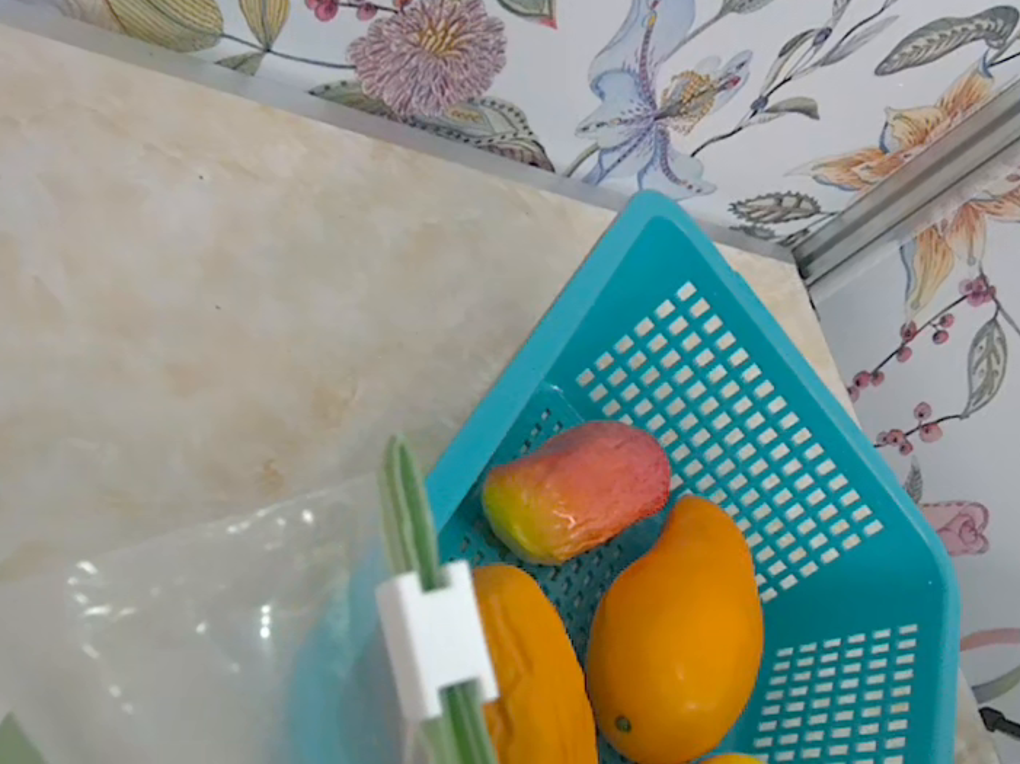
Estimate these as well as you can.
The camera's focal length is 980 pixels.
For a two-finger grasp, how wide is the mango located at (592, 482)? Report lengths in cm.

I'd say 5.1 cm.

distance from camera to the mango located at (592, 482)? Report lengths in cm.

It's roughly 45.0 cm from the lens.

